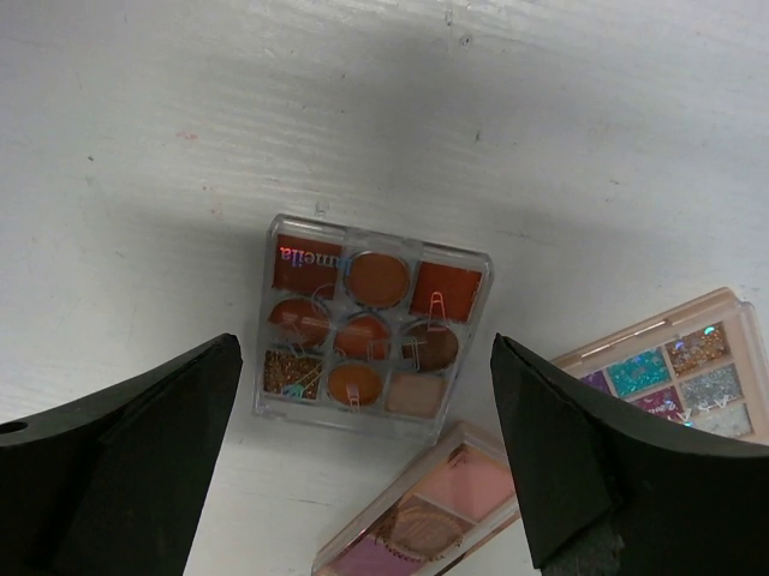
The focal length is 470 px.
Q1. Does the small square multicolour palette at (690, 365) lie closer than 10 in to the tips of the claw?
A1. yes

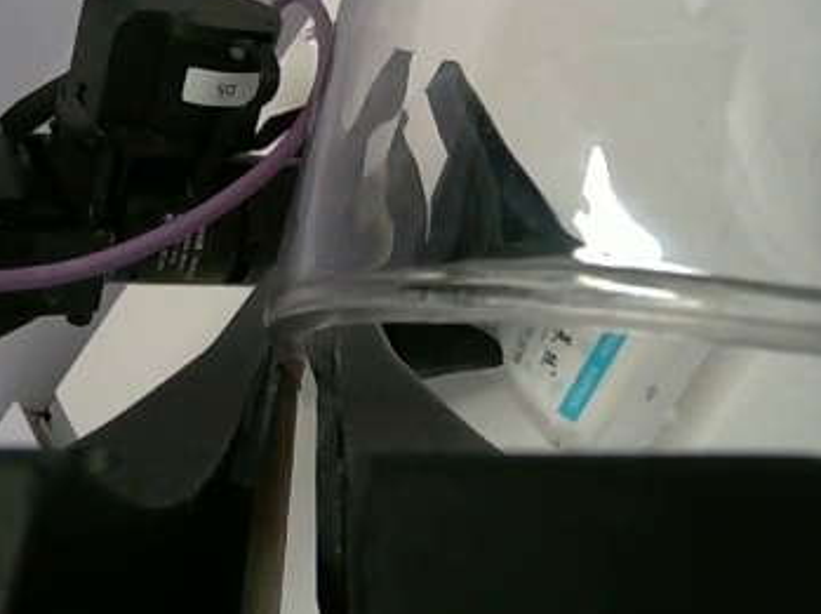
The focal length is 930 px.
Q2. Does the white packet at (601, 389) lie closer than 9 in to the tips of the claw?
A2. no

